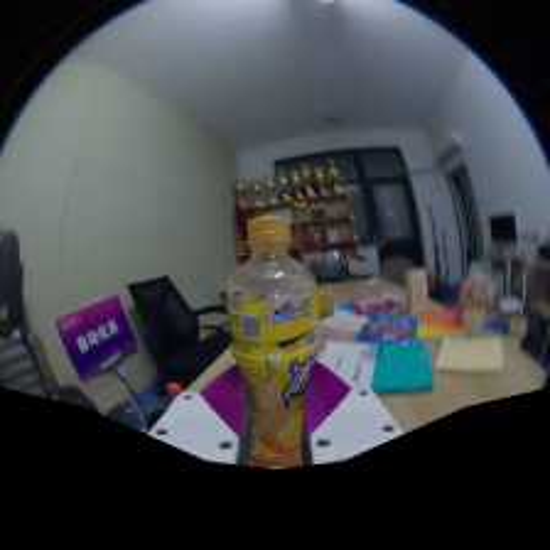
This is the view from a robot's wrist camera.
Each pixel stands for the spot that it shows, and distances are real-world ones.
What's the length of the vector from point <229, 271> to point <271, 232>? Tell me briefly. The Euclidean distance from point <229, 271> to point <271, 232> measures 3070 mm.
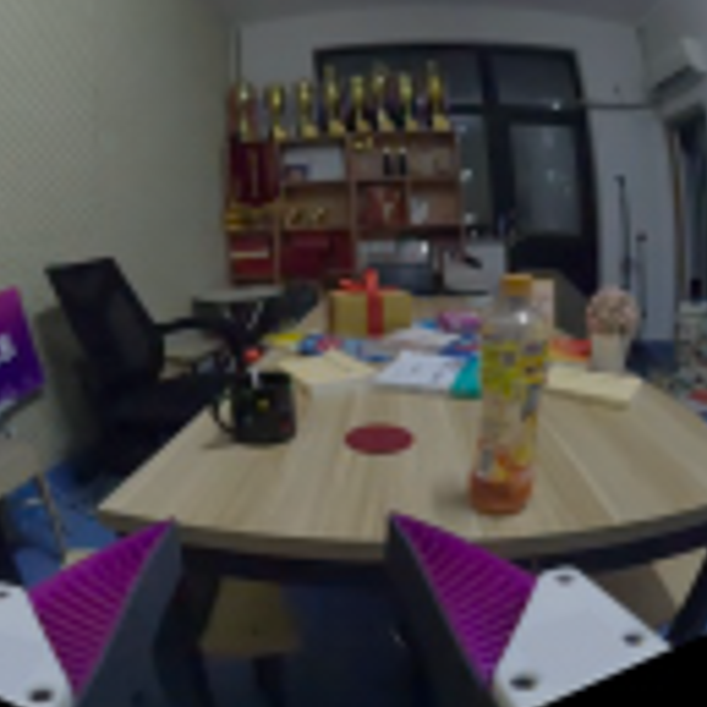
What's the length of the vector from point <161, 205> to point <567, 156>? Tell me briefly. The Euclidean distance from point <161, 205> to point <567, 156> measures 3273 mm.
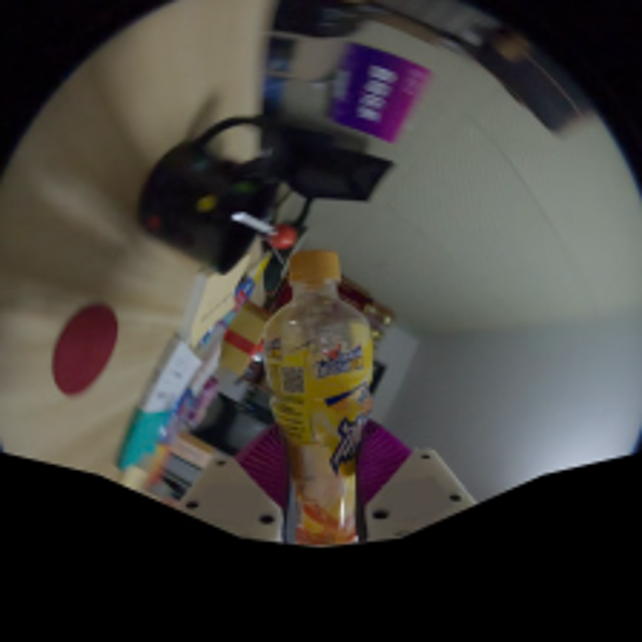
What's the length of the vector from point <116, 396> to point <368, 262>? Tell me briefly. The Euclidean distance from point <116, 396> to point <368, 262> measures 2728 mm.
